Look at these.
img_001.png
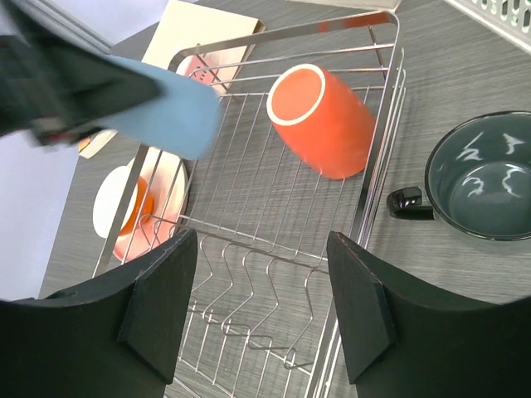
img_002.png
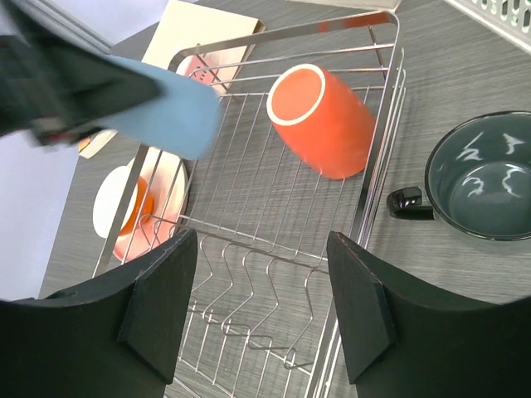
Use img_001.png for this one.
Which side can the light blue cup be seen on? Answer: left
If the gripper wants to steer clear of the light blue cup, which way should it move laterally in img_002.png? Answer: right
